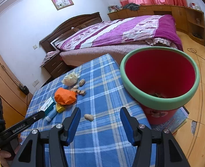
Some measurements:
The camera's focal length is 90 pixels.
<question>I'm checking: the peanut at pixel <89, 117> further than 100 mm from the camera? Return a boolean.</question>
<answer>true</answer>
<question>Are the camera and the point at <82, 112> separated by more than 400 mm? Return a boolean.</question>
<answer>false</answer>
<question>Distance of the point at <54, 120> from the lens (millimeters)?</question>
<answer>257</answer>
